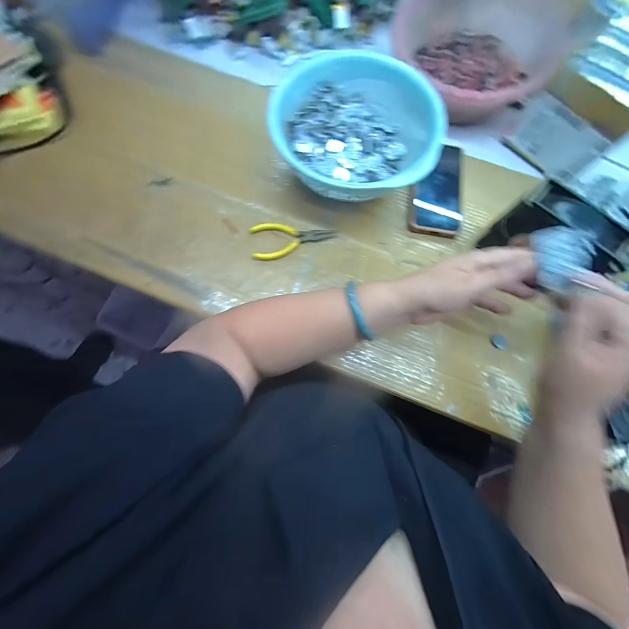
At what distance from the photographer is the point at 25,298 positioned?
1.108 meters

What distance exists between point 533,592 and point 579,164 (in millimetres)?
543

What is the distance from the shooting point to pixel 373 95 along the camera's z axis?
42.5 cm

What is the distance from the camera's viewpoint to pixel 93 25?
443mm

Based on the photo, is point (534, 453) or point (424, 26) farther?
point (424, 26)

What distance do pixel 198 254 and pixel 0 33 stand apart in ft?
1.717

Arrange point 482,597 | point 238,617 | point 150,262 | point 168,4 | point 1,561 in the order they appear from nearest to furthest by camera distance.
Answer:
point 1,561
point 238,617
point 482,597
point 150,262
point 168,4

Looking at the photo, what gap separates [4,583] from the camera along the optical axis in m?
0.094

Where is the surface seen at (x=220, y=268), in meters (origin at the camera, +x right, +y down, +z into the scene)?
(-0.136, -0.066, 0.393)

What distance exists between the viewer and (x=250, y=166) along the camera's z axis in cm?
46.3

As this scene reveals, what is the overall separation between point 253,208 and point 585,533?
0.543 metres

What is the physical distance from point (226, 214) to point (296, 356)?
252 mm

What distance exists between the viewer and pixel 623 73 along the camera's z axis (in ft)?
1.225

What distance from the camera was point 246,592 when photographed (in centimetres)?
16.1

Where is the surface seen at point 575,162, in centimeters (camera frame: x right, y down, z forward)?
(40.0, -23.3, 41.9)

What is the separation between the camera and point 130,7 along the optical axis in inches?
18.69

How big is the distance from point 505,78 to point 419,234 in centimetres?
28.5

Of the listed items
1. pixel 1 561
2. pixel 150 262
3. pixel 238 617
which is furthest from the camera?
pixel 150 262

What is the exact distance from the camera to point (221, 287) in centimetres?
38.3

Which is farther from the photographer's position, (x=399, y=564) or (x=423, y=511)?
(x=423, y=511)

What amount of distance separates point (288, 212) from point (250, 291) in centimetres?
13.8

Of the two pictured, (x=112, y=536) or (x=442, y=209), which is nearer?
(x=112, y=536)

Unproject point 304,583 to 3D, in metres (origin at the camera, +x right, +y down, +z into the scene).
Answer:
(-0.007, 0.175, 0.178)
